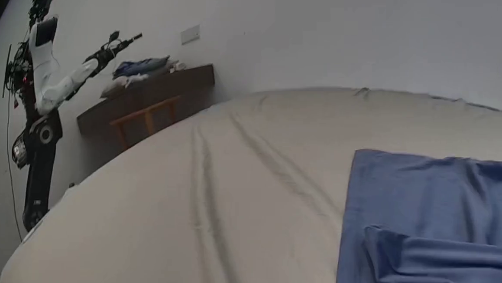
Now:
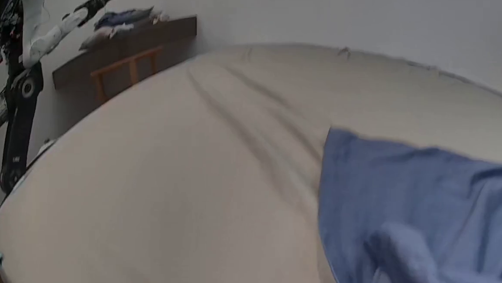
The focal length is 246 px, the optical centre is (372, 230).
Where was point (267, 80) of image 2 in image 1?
[267, 132]
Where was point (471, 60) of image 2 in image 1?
[499, 87]
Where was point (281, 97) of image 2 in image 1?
[275, 154]
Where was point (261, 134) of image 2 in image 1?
[233, 213]
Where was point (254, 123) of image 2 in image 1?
[232, 196]
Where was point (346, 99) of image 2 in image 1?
[352, 151]
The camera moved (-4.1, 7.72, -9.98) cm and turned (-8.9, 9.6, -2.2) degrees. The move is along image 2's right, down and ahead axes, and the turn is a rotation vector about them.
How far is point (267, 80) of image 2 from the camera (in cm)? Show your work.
In image 1: (267, 132)
Lens distortion: too large to triangulate
Depth by eye ≈ 53.3 cm
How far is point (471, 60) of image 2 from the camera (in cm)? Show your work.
In image 1: (499, 87)
Lens distortion: too large to triangulate
Depth by eye ≈ 110.1 cm
